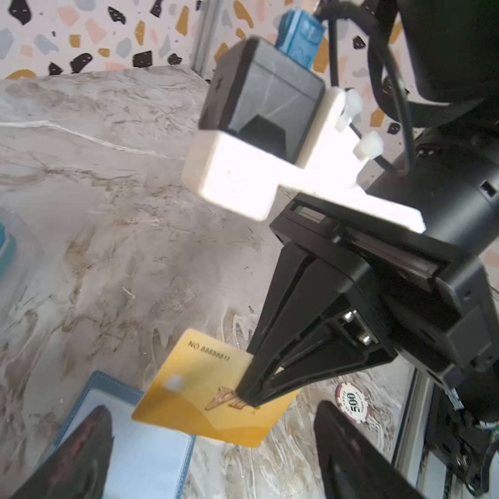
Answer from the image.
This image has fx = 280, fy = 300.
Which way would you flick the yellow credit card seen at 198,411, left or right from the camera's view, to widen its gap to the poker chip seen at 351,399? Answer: left
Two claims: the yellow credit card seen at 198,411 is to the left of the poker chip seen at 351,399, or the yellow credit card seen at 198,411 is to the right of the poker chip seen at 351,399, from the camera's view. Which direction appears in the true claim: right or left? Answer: left
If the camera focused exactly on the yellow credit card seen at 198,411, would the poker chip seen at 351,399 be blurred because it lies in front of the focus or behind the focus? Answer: behind the focus
